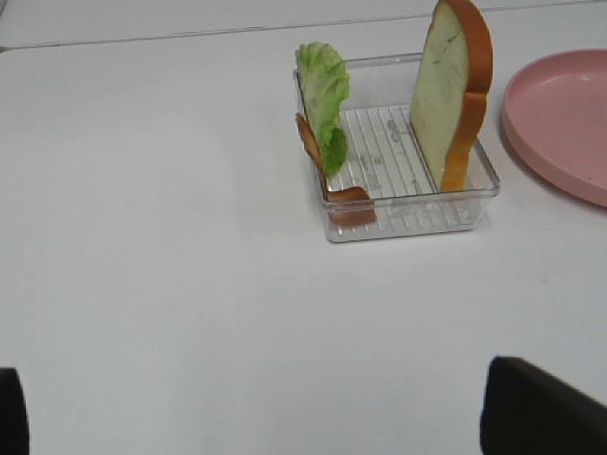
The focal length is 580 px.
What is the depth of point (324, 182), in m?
0.451
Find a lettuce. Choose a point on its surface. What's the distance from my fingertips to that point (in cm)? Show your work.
Where the fingertips would meet: pixel (250, 403), depth ~ 12.1 cm
Lettuce: pixel (325, 80), depth ~ 48.1 cm
Forward = object depth - fingertip depth = 48.1 - 12.1 = 36.0 cm
Right of the fingertips ~ 6.2 cm
Down from the fingertips ~ -17.2 cm
Total distance = sqrt(forward**2 + right**2 + down**2) = sqrt(36.0**2 + 6.2**2 + (-17.2)**2) = 40.4 cm
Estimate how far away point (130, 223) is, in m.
0.493
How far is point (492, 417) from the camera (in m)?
0.117
